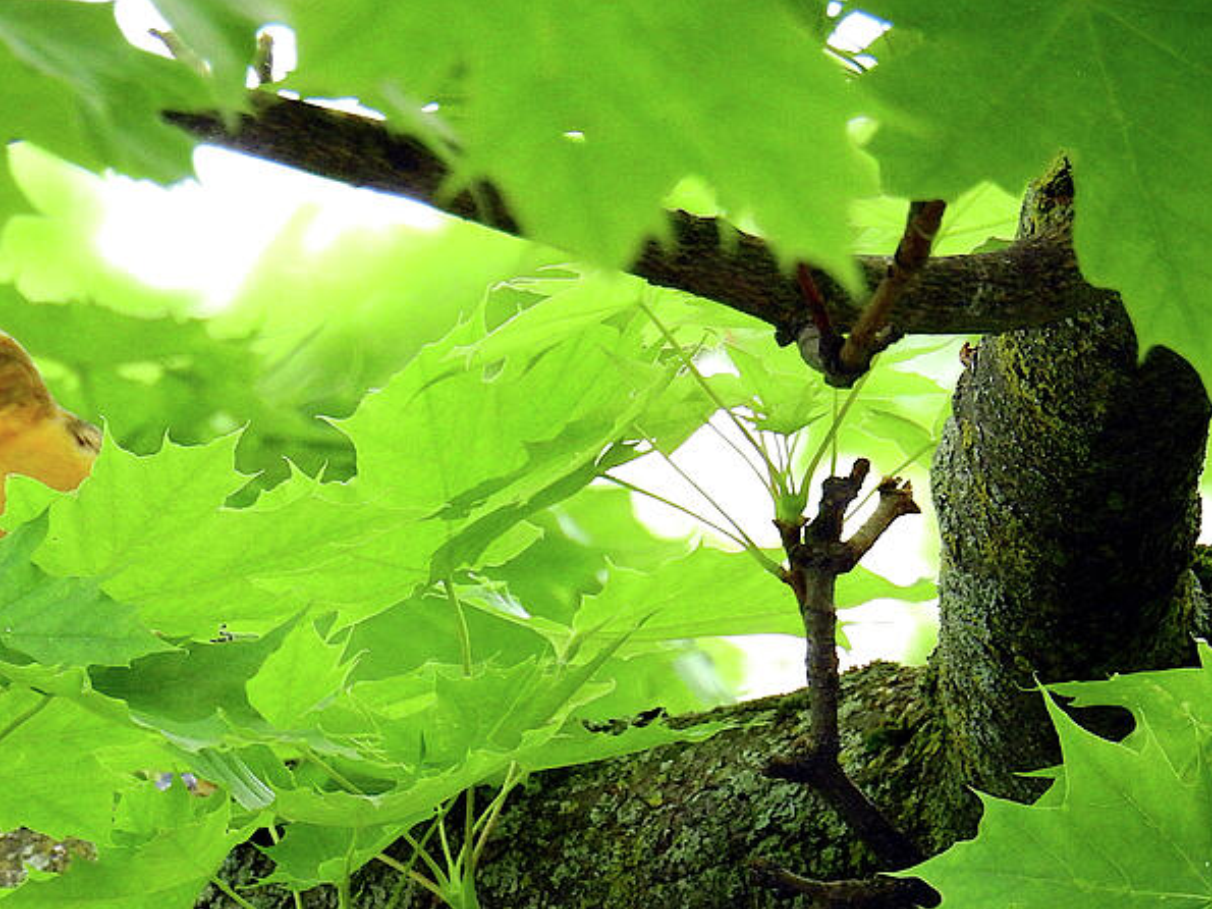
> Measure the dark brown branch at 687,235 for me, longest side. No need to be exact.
26 centimeters
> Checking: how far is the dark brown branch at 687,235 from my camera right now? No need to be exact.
75 centimeters
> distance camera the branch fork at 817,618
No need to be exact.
81 centimeters
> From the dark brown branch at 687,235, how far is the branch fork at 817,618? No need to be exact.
13 centimeters
